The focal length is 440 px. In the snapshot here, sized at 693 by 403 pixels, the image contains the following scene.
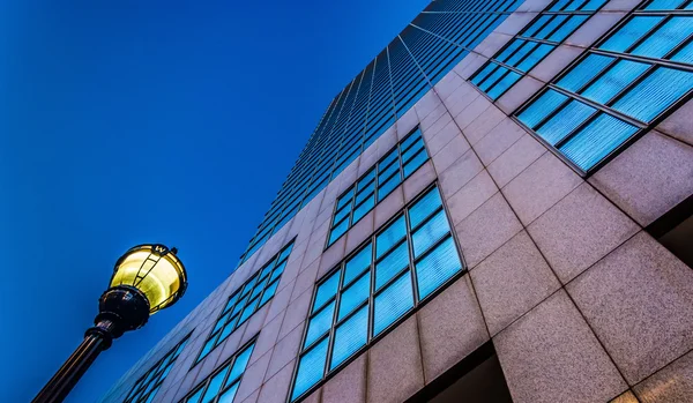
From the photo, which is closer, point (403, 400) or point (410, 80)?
point (403, 400)

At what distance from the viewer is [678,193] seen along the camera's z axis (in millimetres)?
5809

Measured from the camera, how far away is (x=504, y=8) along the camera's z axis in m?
24.6

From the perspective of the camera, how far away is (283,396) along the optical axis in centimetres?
962

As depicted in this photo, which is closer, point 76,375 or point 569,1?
point 76,375

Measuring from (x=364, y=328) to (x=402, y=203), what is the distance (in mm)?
4518

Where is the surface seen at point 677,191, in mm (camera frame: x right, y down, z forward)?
(4373, -137, 5852)

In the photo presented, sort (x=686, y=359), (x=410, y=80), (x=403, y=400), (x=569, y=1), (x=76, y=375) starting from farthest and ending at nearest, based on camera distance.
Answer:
(x=410, y=80) > (x=569, y=1) > (x=403, y=400) > (x=76, y=375) > (x=686, y=359)

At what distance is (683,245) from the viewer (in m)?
5.74

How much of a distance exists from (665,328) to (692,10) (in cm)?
730

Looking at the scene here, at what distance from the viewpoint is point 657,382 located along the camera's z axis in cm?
428

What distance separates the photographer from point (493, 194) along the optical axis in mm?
8930

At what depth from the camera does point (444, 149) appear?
43.1 feet

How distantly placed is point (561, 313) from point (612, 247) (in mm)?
1155

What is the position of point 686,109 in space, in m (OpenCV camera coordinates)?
(5.20, -1.41, 6.77)

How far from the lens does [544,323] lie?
5.70 metres

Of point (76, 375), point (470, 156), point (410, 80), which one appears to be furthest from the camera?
point (410, 80)

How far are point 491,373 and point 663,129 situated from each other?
4.61 m

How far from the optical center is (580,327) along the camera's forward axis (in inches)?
209

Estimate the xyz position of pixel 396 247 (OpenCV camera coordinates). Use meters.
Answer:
(1.23, 1.13, 10.80)

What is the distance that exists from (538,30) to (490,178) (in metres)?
9.51

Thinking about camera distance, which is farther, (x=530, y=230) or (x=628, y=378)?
(x=530, y=230)

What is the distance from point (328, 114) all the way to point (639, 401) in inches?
2192
